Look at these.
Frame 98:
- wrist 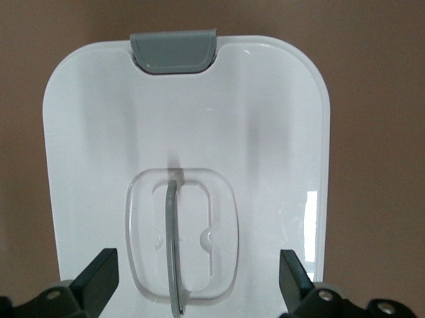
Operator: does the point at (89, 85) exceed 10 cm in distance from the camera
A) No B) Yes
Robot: B)
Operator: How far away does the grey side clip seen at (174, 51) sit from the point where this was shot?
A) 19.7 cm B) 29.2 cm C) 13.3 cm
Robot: A)
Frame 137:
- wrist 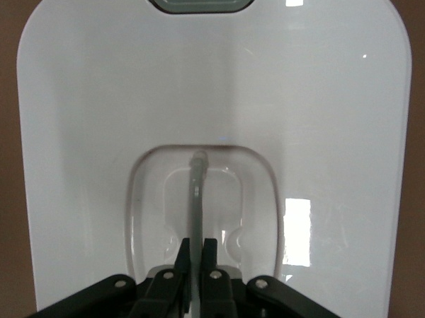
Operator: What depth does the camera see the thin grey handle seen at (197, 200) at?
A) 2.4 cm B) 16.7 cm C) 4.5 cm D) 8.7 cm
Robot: B)
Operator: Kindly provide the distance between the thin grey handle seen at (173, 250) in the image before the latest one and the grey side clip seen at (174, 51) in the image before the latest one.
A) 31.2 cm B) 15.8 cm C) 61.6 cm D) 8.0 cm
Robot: B)
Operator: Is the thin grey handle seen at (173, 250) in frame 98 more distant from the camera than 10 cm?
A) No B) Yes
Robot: B)
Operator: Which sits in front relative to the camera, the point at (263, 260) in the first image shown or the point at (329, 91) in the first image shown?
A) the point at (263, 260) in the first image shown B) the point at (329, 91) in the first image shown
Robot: A)
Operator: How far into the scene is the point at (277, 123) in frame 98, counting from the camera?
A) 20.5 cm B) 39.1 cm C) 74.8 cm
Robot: A)
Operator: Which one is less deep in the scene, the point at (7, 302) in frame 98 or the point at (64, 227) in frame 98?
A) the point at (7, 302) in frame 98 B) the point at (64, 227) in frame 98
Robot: A)
